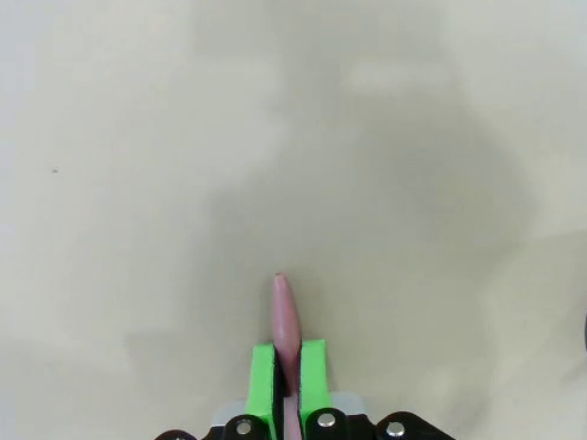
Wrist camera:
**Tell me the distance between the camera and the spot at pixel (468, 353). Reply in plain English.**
The depth is 156 mm.

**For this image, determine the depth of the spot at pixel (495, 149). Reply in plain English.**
I'd estimate 136 mm.

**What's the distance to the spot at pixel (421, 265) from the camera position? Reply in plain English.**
Around 147 mm.

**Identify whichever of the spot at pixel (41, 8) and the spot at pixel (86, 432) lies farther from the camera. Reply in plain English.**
The spot at pixel (86, 432) is farther.

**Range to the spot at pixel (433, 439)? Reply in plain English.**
Roughly 90 mm from the viewpoint.

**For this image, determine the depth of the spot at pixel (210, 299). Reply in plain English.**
It's 152 mm away.

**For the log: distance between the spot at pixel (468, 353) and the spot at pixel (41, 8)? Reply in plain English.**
~208 mm

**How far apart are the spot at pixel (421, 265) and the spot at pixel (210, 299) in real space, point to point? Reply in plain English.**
I get 76 mm.

